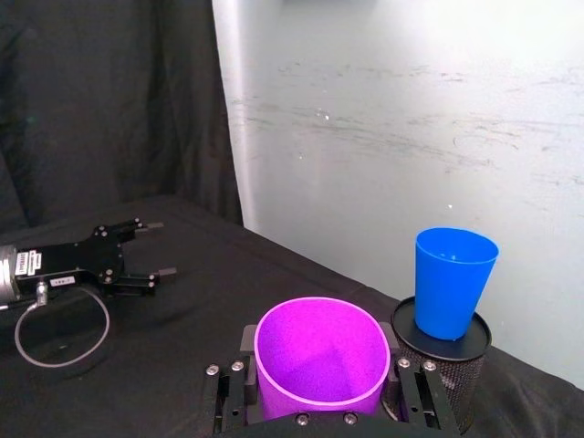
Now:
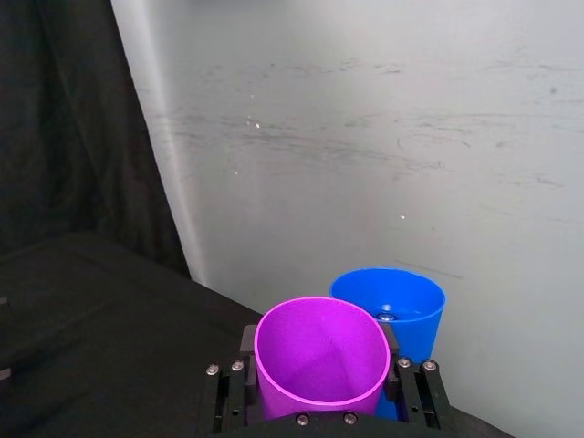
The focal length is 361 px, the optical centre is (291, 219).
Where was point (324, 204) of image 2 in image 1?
[379, 190]
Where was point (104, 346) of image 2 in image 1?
[209, 278]
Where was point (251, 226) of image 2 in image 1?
[308, 206]
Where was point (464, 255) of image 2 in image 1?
[502, 243]
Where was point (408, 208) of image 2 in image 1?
[456, 198]
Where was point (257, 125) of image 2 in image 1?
[327, 117]
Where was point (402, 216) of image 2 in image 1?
[450, 205]
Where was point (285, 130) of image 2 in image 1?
[352, 123]
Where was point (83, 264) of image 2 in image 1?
[177, 220]
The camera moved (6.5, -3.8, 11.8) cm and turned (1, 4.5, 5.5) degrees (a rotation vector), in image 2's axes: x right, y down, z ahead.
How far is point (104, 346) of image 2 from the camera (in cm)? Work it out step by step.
In image 1: (209, 278)
Lens distortion: small
Without the rotation = (209, 278) rotated by (-1, -4.5, -5.5) degrees = (185, 295)
Disparity in x = 185 - 104 = 81 px
Pixels from centre = 185 - 291 = -106 px
Depth = (focal length * move right - pixels from centre * move ahead) / disparity = (361 * 6.5 - (-106) * 11.8) / 81 = (2346.5 - (-1250.8)) / 81 = 3597.3 / 81 = 44.4 cm
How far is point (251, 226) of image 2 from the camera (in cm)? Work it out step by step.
In image 1: (308, 206)
Lens distortion: small
Without the rotation = (308, 206) rotated by (-1, -4.5, -5.5) degrees = (279, 212)
Disparity in x = 279 - 251 = 28 px
Pixels from centre = 279 - 291 = -12 px
Depth = (focal length * move right - pixels from centre * move ahead) / disparity = (361 * 6.5 - (-12) * 11.8) / 28 = (2346.5 - (-141.6)) / 28 = 2488.1 / 28 = 88.9 cm
